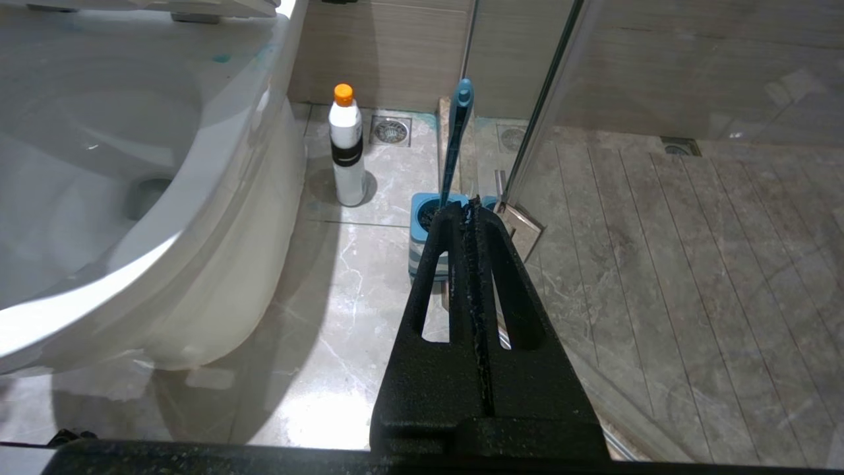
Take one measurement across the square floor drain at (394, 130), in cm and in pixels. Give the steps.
Actual size ≈ 9.5 cm
Endpoints: (370, 129), (410, 132)
Apparent size = √((410 − 370)² + (132 − 129)²) = 40 px
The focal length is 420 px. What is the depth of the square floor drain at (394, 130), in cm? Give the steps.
Depth = focal length × actual size ÷ apparent size = 420 × 9.5 ÷ 40 = 99.8 cm
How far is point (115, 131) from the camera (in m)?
0.584
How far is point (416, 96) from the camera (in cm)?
102.7
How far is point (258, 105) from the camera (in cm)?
49.3
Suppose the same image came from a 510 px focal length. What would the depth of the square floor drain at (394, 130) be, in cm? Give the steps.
Depth = focal length × actual size ÷ apparent size = 510 × 9.5 ÷ 40 = 121.1 cm
